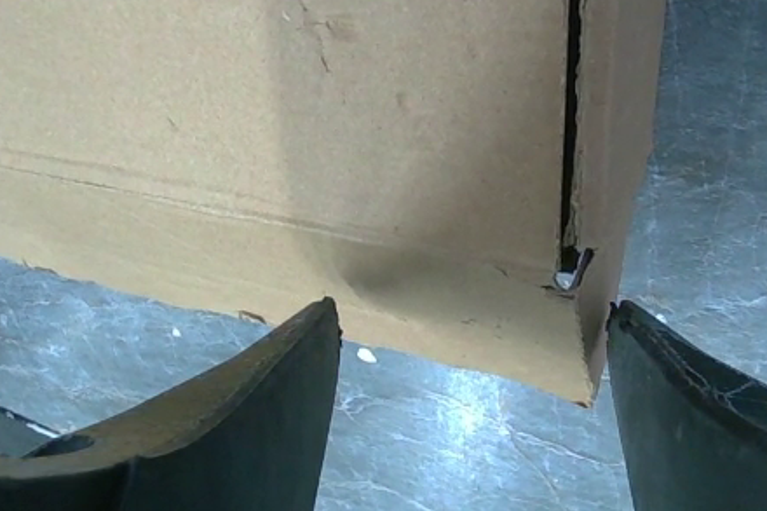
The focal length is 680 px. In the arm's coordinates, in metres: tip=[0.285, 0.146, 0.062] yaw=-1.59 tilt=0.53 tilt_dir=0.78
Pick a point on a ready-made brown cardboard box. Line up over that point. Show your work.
Ready-made brown cardboard box: at (257, 65)
Where the gripper would land: (471, 318)
Error right in the picture ~ -0.036 m
Error up in the picture ~ 0.055 m
Picture right, in the arm's axes = (cos(yaw), sin(yaw)) = (cos(-1.59), sin(-1.59)) = (-0.019, -1.000)
Picture up, in the arm's axes = (-sin(yaw), cos(yaw)) = (1.000, -0.019)
Move = error right * picture right + error up * picture up = -0.036 * (-0.019, -1.000) + 0.055 * (1.000, -0.019) = (0.056, 0.035) m
Goal = tip + move = (0.285, 0.146) + (0.056, 0.035) = (0.341, 0.181) m
Length of the move = sqrt(0.056**2 + 0.035**2) = 0.066 m
Already lined up (within 0.02 m)? 0.066 >= 0.02, so no
